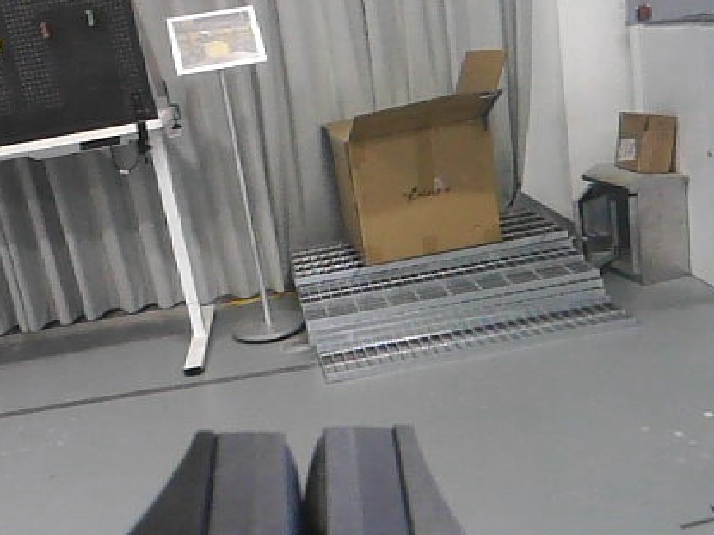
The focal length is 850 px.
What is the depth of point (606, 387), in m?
2.258
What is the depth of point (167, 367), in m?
2.912
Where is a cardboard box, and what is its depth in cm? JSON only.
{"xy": [649, 136], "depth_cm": 286.8}
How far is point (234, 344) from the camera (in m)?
3.010
